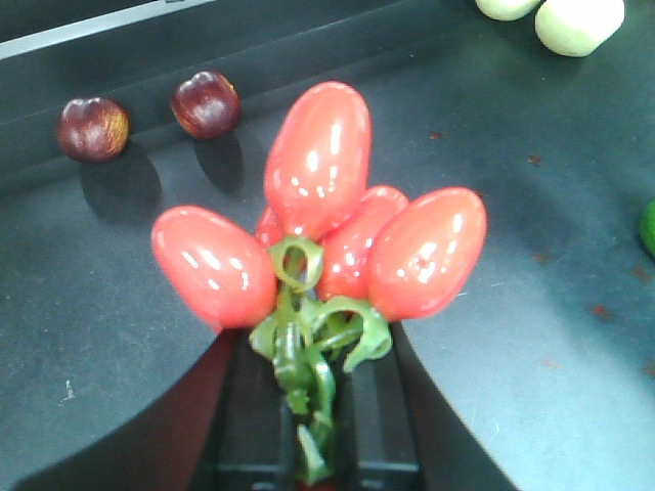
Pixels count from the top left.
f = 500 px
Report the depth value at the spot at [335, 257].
11.3 cm
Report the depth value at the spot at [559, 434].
35.4 cm
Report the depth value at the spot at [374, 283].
10.3 cm
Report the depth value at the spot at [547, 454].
34.7 cm
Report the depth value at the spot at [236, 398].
9.1 cm
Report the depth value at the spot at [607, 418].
35.9 cm
